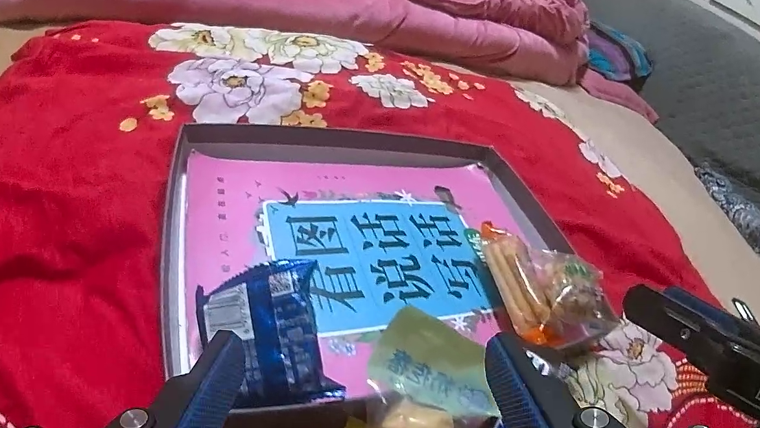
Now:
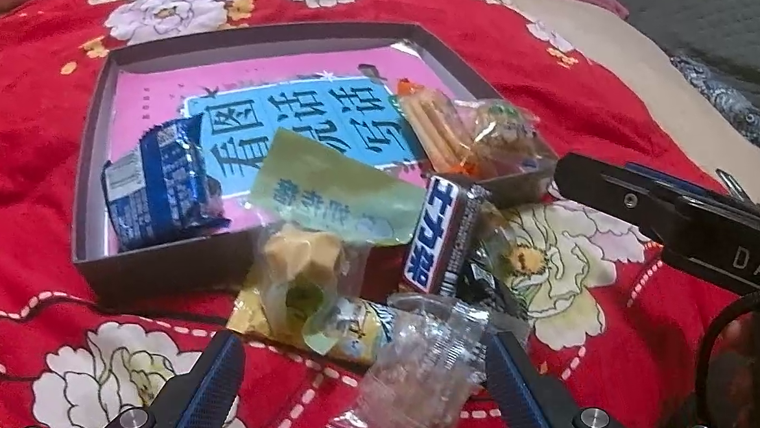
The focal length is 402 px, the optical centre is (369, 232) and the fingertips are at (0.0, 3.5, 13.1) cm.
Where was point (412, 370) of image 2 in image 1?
out of view
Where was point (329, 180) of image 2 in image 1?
[441, 354]
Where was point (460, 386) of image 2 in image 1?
out of view
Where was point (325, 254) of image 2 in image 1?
out of view
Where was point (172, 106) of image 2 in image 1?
[250, 208]
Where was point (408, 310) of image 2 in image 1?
out of view
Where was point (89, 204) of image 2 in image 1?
[170, 324]
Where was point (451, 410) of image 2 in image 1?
out of view
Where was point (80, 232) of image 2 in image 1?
[169, 363]
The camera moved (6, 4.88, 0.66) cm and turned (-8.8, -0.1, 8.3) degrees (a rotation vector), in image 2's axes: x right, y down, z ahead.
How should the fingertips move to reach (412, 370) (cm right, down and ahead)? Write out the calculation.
Same point in image 1: out of view, so can't triangulate
Estimated depth ≈ 13.9 cm
Right of the camera ≈ 1.6 cm
Down from the camera ≈ 5.0 cm
Offset = (right, down, depth) − fingertips = (1.6, 5.0, 13.9) − (0.0, 3.5, 13.1) = (1.6, 1.5, 0.8) cm
Would the fingertips close on that exact spot? maybe
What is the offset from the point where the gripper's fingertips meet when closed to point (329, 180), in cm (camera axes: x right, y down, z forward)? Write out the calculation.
Same point in image 1: (441, 354)
Lens distortion: small
Without the rotation = (441, 354) rotated by (8.8, 0.1, -8.3) degrees = (451, 278)
Shift in x = 451 − 329 = 122 px
Pixels from centre = 451 − 369 = 82 px
Depth = (focal length × move right − pixels from centre × move ahead) / shift = (402 × 6 − 82 × 0.66) / 122 = (2412 − 54.12) / 122 = 2357.88 / 122 = 19.3 cm
Right of the camera = (x − centre x) × depth / focal length = (329 − 369) × 19.3 / 402 = -1.9 cm
Down from the camera = (y − centre y) × depth / focal length = (180 − 232) × 19.3 / 402 = -2.5 cm
Offset = (right, down, depth) − fingertips = (-1.9, -2.5, 19.3) − (0.0, 3.5, 13.1) = (-1.9, -6.0, 6.2) cm
Would the fingertips close on that exact spot? no
